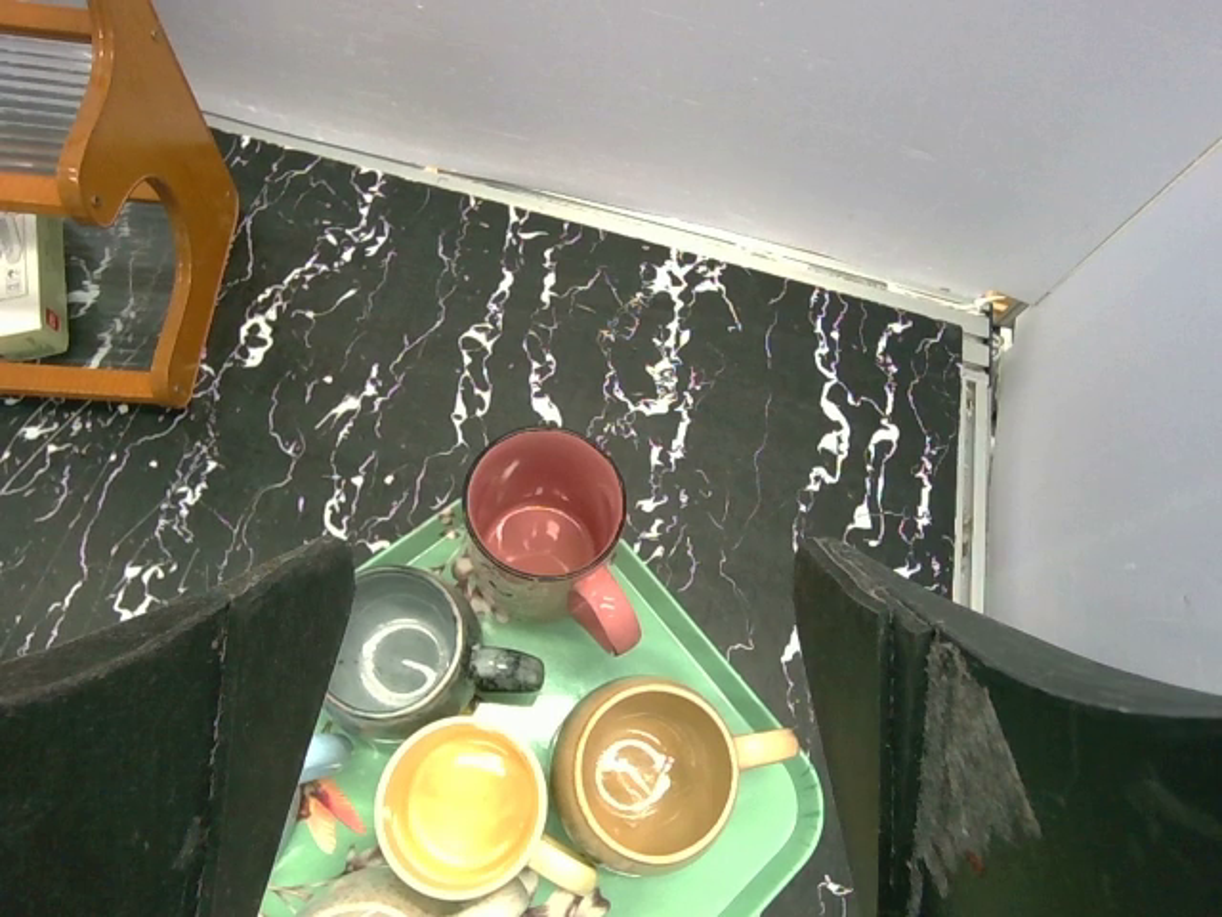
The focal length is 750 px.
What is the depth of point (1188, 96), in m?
0.465
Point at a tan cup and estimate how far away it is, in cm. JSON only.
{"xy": [646, 763], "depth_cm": 43.8}
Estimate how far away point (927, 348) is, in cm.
61.8
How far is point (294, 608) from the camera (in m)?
0.119
